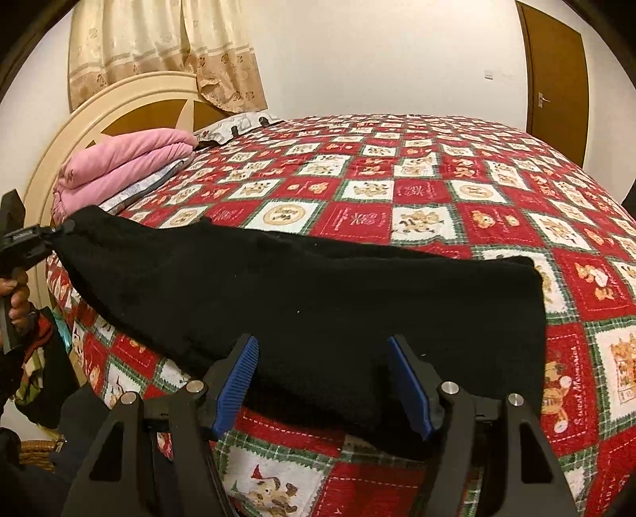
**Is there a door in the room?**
Yes, there is a brown door at the back.

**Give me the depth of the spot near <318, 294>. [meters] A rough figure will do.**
Roughly 0.17 m from the viewpoint.

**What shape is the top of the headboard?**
Curved, like an arch

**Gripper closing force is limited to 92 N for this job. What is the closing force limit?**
92 N

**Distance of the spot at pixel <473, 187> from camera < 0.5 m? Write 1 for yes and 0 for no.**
1

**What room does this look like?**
A bedroom

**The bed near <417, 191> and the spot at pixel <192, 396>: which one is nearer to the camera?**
It's the spot at pixel <192, 396>.

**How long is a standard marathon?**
About 42.2 kilometres

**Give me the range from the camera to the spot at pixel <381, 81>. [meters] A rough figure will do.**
Close to 1.63 m.

